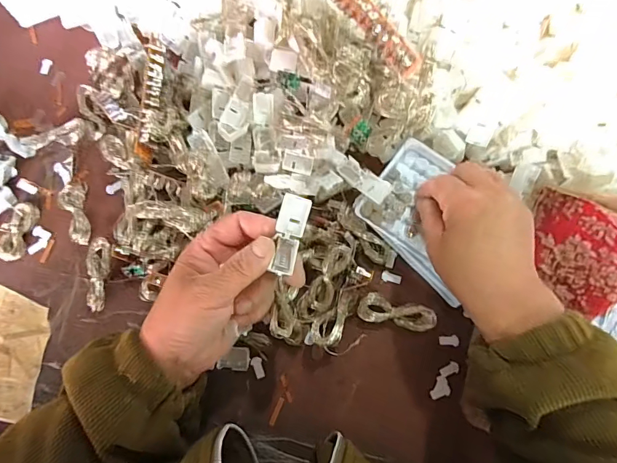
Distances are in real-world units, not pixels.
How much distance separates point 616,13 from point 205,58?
0.37 m

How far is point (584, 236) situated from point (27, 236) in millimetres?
472

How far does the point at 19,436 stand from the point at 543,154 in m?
0.46

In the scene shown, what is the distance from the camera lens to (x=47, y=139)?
14.72 inches

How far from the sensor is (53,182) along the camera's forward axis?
37.6 centimetres

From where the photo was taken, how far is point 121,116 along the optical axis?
349 millimetres

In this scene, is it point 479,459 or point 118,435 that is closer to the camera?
point 118,435

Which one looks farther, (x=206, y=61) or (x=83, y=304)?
(x=206, y=61)

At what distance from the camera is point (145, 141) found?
1.113 feet

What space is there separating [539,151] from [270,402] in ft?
1.04

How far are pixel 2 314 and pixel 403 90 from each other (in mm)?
406

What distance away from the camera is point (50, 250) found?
35.5cm

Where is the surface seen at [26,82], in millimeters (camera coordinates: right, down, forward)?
(-292, -153, 407)

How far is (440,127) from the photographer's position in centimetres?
38.4

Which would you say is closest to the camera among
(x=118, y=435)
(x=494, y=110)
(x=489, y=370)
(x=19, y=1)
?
(x=118, y=435)

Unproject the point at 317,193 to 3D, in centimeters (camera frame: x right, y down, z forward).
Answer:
(0.8, -3.5, 37.5)

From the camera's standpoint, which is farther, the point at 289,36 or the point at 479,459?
the point at 289,36

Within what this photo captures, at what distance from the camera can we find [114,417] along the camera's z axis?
9.72 inches

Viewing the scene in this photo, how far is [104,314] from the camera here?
13.41 inches

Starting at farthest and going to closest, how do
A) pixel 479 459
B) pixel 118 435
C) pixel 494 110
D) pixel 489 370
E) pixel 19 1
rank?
pixel 19 1 > pixel 494 110 > pixel 479 459 > pixel 489 370 > pixel 118 435

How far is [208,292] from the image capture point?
26.0 cm

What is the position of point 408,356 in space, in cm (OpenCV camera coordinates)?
(8.6, 10.9, 35.6)

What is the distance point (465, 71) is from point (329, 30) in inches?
5.23
